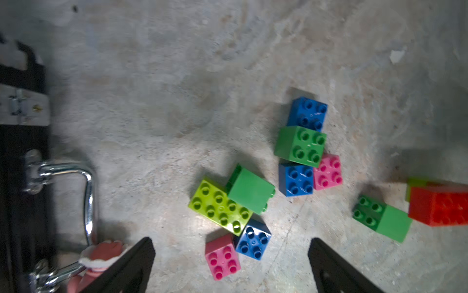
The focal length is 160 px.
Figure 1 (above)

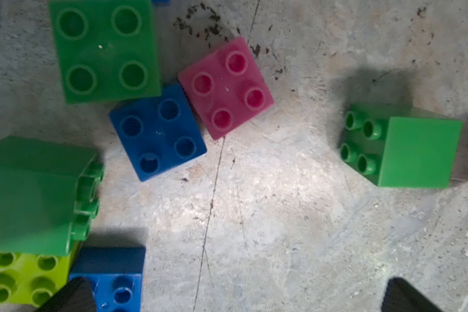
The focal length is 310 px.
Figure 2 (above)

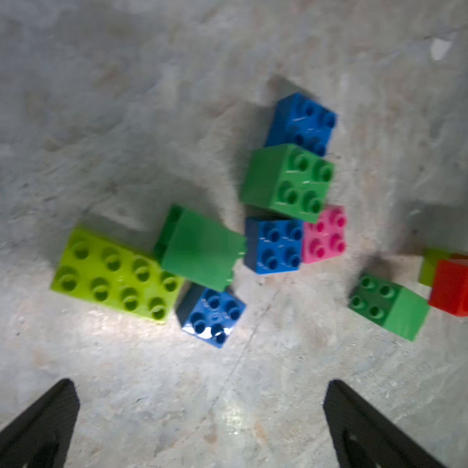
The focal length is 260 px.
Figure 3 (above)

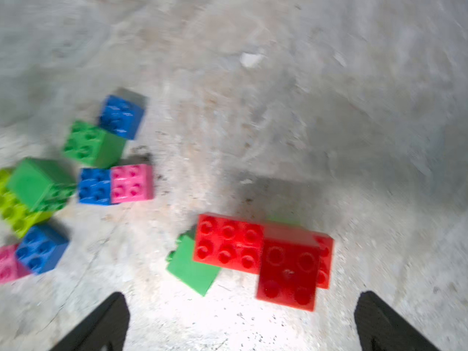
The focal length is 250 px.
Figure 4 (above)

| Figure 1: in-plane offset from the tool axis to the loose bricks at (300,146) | right 0.065 meters, then up 0.020 meters |
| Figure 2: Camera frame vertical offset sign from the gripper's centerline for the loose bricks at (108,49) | up |
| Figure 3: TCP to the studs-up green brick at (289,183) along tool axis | 0.071 meters |
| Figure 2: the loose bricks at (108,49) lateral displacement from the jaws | left 0.043 meters |
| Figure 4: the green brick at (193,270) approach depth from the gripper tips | 0.082 meters |
